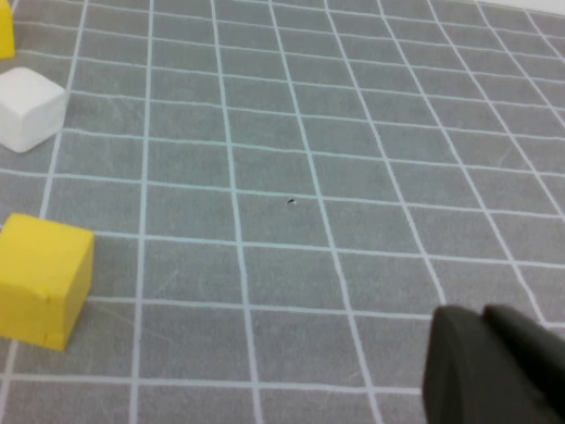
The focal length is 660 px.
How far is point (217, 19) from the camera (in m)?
0.49
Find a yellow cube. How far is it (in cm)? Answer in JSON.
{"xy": [33, 279], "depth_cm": 23.9}
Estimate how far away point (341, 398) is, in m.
0.26
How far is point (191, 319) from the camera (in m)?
0.28
